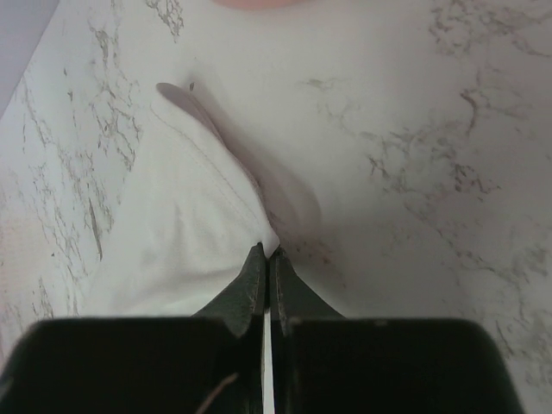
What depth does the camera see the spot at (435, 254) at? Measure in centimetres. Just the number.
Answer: 11.4
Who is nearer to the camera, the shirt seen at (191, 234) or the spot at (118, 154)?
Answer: shirt seen at (191, 234)
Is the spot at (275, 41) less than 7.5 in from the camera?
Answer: Yes.
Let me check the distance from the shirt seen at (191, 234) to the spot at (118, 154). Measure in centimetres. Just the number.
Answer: 10.2
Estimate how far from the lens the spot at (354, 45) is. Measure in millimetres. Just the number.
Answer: 128
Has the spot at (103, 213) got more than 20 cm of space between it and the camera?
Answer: Yes.
